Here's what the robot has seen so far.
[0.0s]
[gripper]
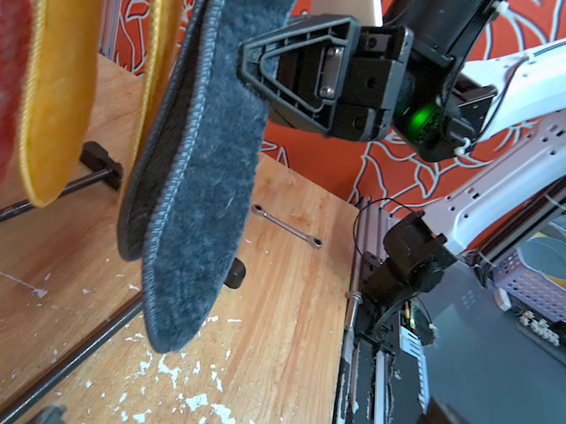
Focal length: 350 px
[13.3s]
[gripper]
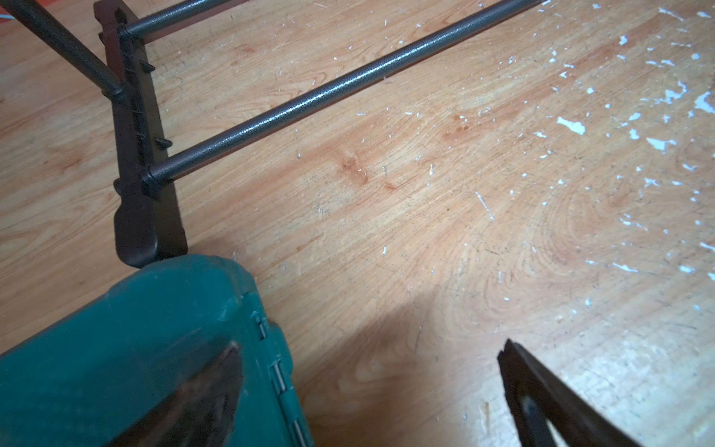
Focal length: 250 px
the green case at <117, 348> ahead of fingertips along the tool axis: 0.8cm.
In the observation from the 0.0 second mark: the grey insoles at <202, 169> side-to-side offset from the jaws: Left: 1.6cm.
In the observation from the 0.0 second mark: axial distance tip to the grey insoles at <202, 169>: 12.4cm.
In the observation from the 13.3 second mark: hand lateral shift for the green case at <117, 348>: Left: 10.3cm.
